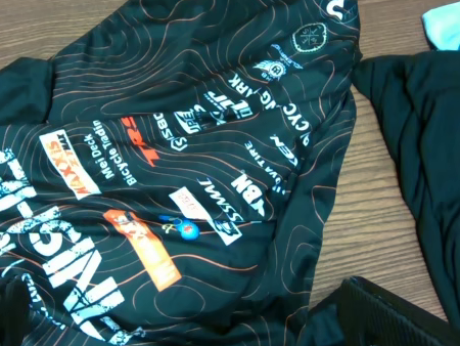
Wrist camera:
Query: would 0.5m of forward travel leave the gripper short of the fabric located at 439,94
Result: no
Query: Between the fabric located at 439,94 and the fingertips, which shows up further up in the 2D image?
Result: the fabric located at 439,94
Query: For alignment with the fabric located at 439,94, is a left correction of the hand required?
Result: no
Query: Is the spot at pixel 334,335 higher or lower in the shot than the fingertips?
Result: lower
